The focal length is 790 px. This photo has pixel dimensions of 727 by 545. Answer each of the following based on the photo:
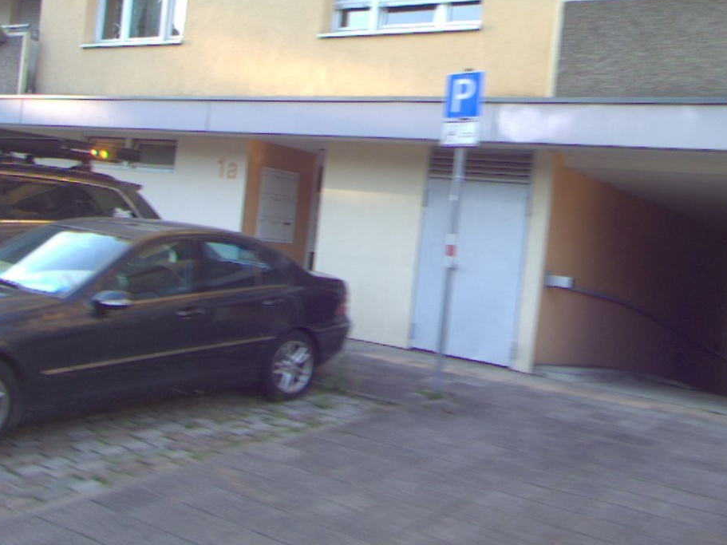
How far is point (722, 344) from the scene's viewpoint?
58.5 ft

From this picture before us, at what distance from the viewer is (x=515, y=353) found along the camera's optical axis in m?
9.00

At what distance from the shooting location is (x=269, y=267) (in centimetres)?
682

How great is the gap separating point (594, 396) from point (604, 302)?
3040 millimetres

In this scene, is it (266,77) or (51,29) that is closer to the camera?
(266,77)

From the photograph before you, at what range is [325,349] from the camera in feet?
24.3

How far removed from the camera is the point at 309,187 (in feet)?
41.6

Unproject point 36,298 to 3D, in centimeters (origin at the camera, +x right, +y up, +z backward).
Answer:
(-209, -16, -526)

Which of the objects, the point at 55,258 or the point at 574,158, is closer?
the point at 55,258

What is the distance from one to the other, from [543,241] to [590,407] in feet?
7.14

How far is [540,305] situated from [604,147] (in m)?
2.03

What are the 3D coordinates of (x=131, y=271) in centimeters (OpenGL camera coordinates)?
(-188, 1, -662)

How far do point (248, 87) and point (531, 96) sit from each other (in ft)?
14.6

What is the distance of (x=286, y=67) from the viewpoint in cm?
1104

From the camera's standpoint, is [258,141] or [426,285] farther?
[258,141]

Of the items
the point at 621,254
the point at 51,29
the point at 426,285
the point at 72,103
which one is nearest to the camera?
the point at 426,285

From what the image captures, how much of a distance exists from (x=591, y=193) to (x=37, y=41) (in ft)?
33.6

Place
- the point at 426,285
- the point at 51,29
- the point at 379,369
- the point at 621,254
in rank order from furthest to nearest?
the point at 51,29 → the point at 621,254 → the point at 426,285 → the point at 379,369

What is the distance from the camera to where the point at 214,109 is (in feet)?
35.5

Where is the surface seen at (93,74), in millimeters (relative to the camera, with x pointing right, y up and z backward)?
(-4468, 3177, -13564)

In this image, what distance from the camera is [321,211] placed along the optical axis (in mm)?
12672

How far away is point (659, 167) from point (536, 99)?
155 cm

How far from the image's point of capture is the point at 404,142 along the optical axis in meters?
9.80
